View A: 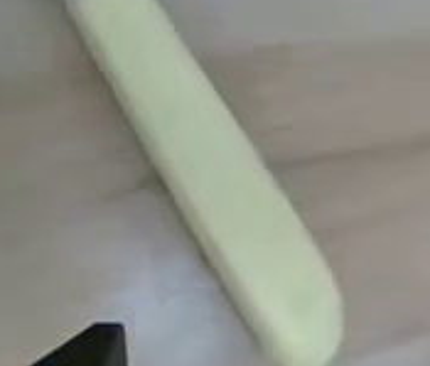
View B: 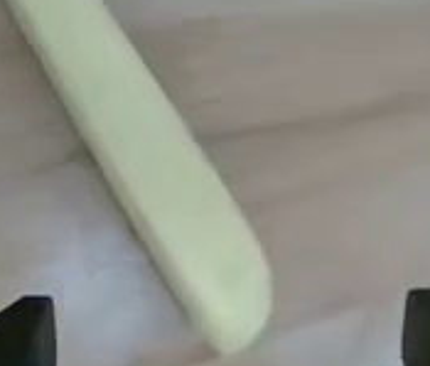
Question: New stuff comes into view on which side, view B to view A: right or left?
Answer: left

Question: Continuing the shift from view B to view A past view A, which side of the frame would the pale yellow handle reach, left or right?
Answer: right

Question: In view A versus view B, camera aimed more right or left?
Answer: left

